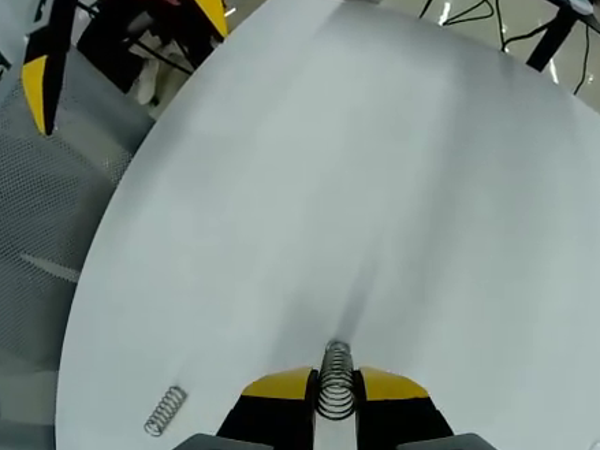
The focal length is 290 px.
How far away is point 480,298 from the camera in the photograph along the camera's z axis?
183 mm

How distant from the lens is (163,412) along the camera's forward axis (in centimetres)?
17.3

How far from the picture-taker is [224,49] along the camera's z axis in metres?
0.291

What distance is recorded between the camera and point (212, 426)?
172 mm

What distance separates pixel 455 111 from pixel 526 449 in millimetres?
328

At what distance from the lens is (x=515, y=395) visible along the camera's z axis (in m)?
0.153

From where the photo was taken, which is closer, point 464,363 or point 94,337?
point 464,363

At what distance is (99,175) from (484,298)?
0.374 m

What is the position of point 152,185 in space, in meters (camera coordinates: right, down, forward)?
(-0.135, -0.038, 0.239)

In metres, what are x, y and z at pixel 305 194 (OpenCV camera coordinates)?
(0.004, -0.023, 0.221)

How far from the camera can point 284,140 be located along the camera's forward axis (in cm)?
23.9

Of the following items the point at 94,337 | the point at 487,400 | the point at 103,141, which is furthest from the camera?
the point at 103,141

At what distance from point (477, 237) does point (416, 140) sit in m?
0.098

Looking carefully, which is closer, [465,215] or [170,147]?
[465,215]

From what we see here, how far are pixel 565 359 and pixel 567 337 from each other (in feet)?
0.068

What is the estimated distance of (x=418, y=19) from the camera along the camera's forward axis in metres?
0.293

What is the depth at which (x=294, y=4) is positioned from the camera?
1.037 feet

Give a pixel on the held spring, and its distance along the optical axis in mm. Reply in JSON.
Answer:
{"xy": [335, 383], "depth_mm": 106}
